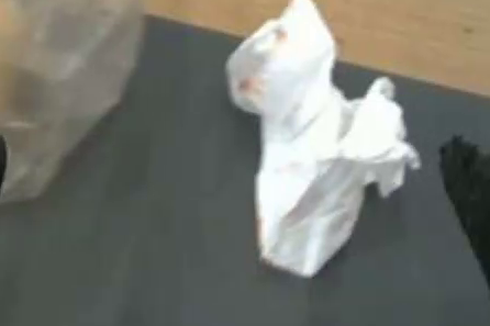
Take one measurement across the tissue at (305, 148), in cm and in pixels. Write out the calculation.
Real span ≈ 7.0 cm
Opposite edges: (226, 68), (361, 205)
Apparent span = √((361 - 226)² + (205 - 68)²) = 192 px
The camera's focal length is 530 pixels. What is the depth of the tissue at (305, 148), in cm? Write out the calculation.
Depth = focal length × real span / apparent span = 530 × 7.0 / 192 = 19.3 cm
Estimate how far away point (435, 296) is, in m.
0.186
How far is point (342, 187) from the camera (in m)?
0.178
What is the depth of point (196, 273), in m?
0.183
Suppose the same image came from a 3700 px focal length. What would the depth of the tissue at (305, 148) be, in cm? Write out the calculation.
Depth = focal length × real span / apparent span = 3700 × 7.0 / 192 = 134.9 cm
